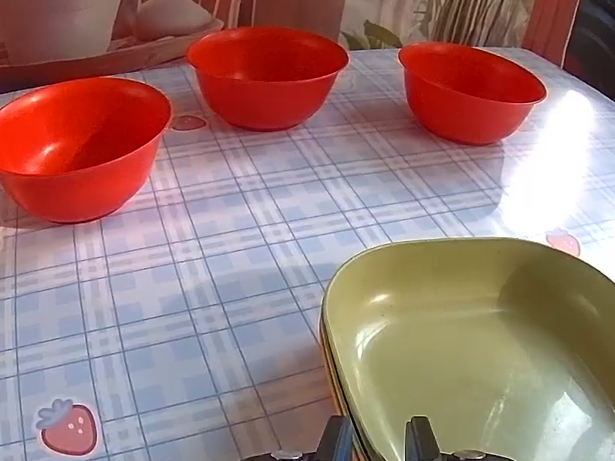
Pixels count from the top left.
[request] Locate the small red bowl at pixel (71, 150) first; is the large red bowl at pixel (446, 98) on its left or right side in the image?
[reply] right
[request] Can you tell me if the large red bowl at pixel (446, 98) is narrow enough for a gripper that opens to 5cm? Yes or no?
[reply] no
[request] Express, in the camera's frame, the shift needed to bring the large red bowl at pixel (446, 98) to the location of the green plate at pixel (526, 359): left/right, up/down, forward/back.
[reply] 1.7cm to the right, 17.1cm down, 13.9cm back
[request] Where is the small red bowl at pixel (71, 150) vertically in the frame compared to the green plate at pixel (526, 359), up or down?
[reply] up
